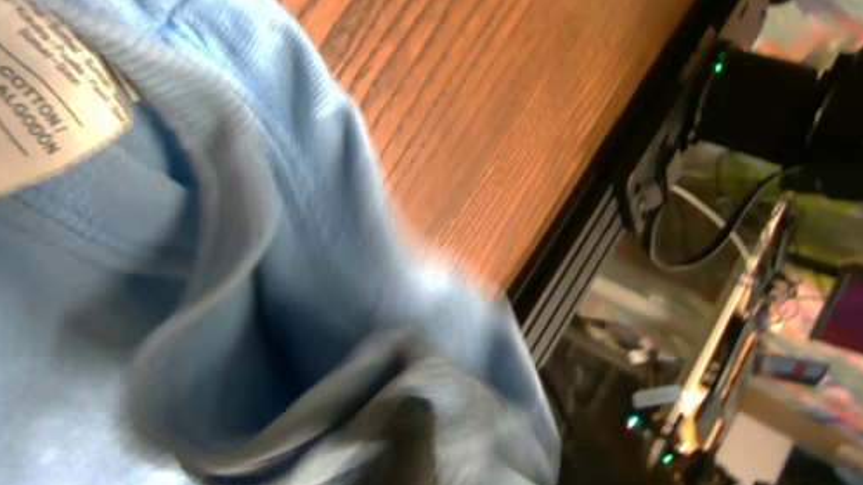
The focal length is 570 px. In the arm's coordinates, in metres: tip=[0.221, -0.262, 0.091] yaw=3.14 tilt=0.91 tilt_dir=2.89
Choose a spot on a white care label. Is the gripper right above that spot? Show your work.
White care label: pixel (25, 87)
Where the gripper would land: (244, 236)
Error right in the image ≈ -0.023 m
Error up in the image ≈ 0.042 m
Image right, in the arm's axes = (cos(yaw), sin(yaw)) = (cos(3.14), sin(3.14)) = (-1.000, 0.002)
Image up, in the arm's axes = (-sin(yaw), cos(yaw)) = (-0.002, -1.000)
Move = error right · image right + error up · image up = -0.023 · (-1.000, 0.002) + 0.042 · (-0.002, -1.000) = (0.023, -0.042) m
New position = tip + move = (0.221, -0.262) + (0.023, -0.042) = (0.244, -0.304) m
Length of the move = √(0.023² + (-0.042)²) = 0.048 m
Lined up (within 0.02 m)? 0.048 ≥ 0.02, so no
